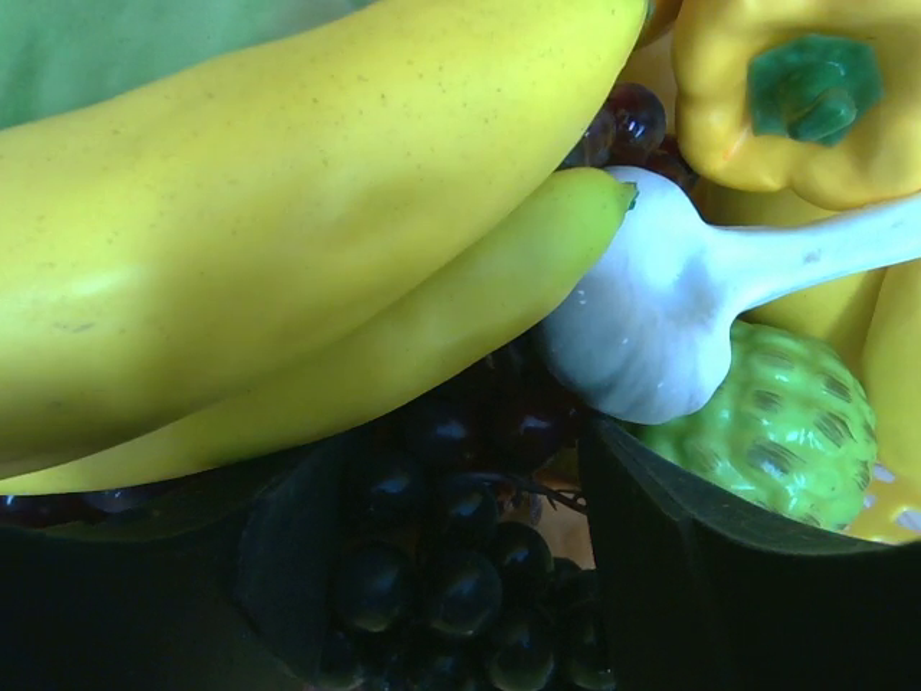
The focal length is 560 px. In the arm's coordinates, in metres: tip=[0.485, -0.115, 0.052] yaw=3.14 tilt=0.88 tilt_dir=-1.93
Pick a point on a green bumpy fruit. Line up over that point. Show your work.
Green bumpy fruit: pixel (785, 438)
Going straight down, the gripper lands at: (466, 420)
Gap right in the image ~ 0.069 m
Gap up in the image ~ -0.001 m
Image right, in the arm's axes = (cos(yaw), sin(yaw)) = (cos(3.14), sin(3.14)) = (-1.000, 0.002)
Image up, in the arm's axes = (-sin(yaw), cos(yaw)) = (-0.002, -1.000)
Move = gap right * image right + gap up * image up = 0.069 * (-1.000, 0.002) + (-0.001) * (-0.002, -1.000) = (-0.069, 0.001) m
Goal = tip + move = (0.485, -0.115) + (-0.069, 0.001) = (0.416, -0.114) m
Distance to move = sqrt((-0.069)**2 + 0.001**2) = 0.069 m
Lined up before the move (within 0.02 m)? 0.069 >= 0.02, so no
